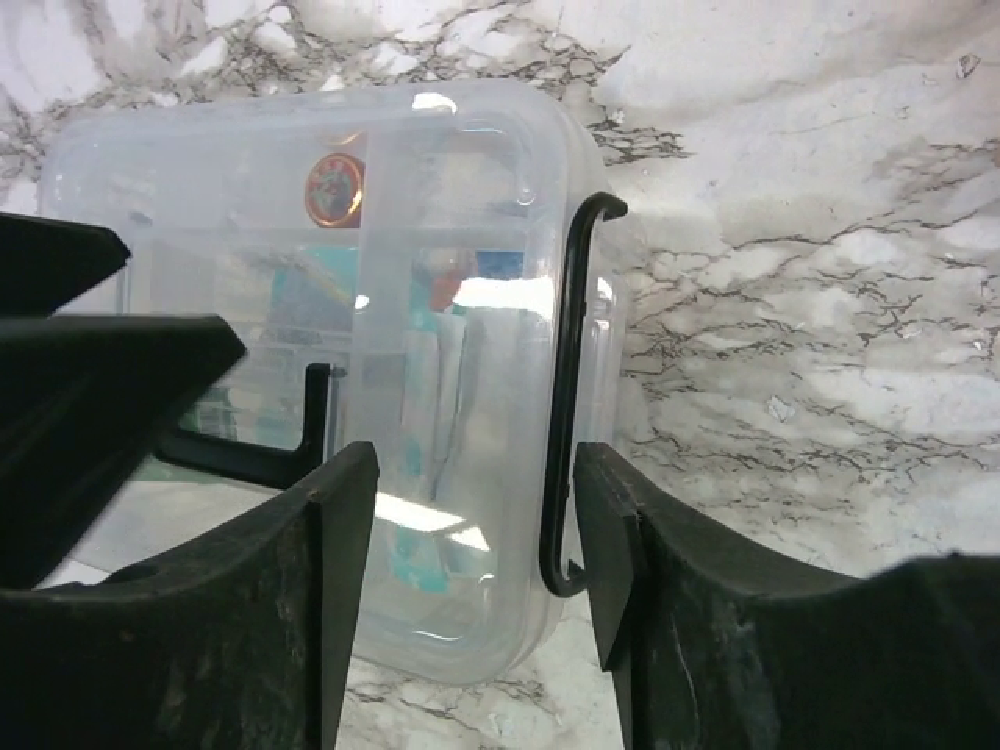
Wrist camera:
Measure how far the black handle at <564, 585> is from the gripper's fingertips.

~5.0 cm

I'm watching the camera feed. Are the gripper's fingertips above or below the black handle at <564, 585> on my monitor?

above

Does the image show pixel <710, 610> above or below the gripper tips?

below

